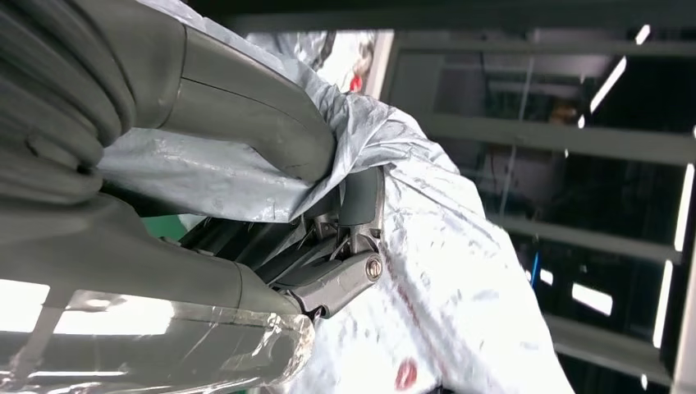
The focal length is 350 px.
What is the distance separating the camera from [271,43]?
0.486 m
